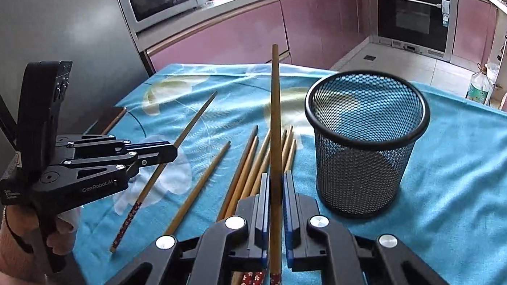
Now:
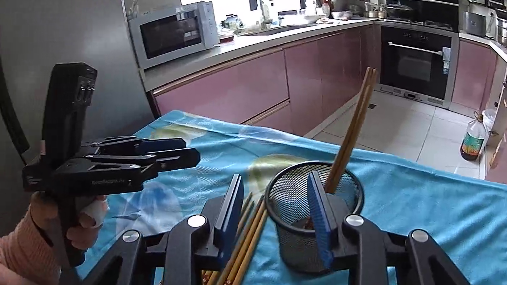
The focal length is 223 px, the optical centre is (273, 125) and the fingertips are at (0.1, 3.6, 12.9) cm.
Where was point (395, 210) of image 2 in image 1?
[436, 138]
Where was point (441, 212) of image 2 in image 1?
[482, 141]
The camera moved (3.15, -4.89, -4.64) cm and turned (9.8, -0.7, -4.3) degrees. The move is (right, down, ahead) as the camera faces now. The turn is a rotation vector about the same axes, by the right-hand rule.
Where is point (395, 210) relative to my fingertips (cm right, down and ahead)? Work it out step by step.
In image 1: (436, 138)
Lens distortion: too large to triangulate
Depth ≈ 25.4 cm
Right of the camera ≈ 16.6 cm
Down from the camera ≈ 11.5 cm
From the fingertips = (right, down, depth) − fingertips = (16.6, 11.5, 25.4) − (0.1, 3.6, 12.9) = (16.5, 7.9, 12.5) cm
If I closed now, would that point be between the fingertips? no
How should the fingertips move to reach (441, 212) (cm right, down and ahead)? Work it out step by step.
In image 1: (482, 141)
Lens distortion: too large to triangulate
Depth ≈ 22.5 cm
Right of the camera ≈ 23.2 cm
Down from the camera ≈ 12.1 cm
From the fingertips = (right, down, depth) − fingertips = (23.2, 12.1, 22.5) − (0.1, 3.6, 12.9) = (23.1, 8.5, 9.6) cm
If I closed now, would that point be between the fingertips? no
